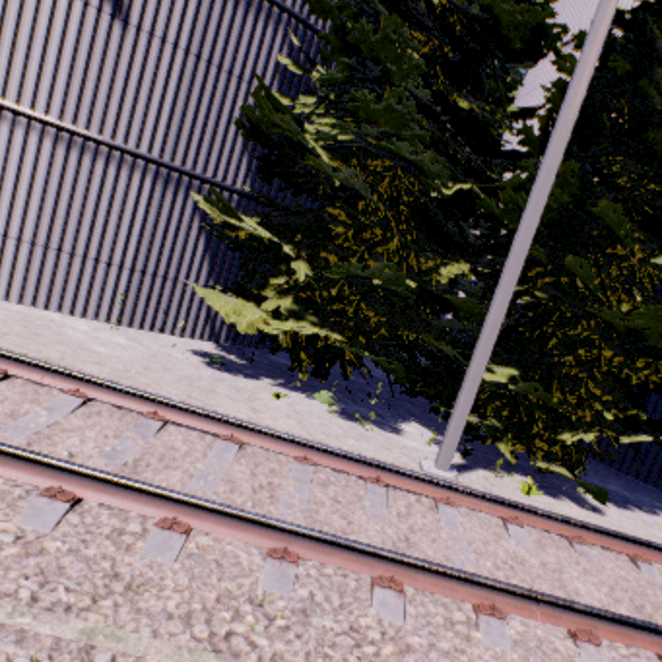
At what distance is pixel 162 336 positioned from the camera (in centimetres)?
1126

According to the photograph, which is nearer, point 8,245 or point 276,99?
point 8,245

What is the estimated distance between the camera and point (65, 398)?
6195 millimetres

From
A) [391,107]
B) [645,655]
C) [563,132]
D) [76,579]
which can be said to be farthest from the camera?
[391,107]

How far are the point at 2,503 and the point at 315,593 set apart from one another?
2.09 m

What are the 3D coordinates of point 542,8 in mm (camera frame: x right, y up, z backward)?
(3599, 5332, -10655)

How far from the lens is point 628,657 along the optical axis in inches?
167

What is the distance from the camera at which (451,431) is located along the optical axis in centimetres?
790

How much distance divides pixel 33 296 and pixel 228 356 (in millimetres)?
3129

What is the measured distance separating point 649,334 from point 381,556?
5.93 meters

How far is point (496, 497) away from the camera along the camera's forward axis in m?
6.45

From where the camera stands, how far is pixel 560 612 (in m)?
4.40

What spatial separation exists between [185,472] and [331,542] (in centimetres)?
164

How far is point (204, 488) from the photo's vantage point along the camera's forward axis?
519 cm

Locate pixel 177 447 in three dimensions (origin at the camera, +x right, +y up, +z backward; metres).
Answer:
(-1.41, -1.13, -5.93)

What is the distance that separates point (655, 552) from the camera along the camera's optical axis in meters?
6.48

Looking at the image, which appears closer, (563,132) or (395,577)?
(395,577)

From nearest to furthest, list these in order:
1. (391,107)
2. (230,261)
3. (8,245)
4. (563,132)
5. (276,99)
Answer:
(563,132) → (391,107) → (8,245) → (276,99) → (230,261)

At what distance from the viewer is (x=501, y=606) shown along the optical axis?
4.37 m

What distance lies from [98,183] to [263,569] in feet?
26.5

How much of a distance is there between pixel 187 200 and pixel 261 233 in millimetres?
1412

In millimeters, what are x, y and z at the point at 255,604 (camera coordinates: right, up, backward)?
(-464, -1735, -3823)

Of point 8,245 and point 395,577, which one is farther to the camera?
point 8,245
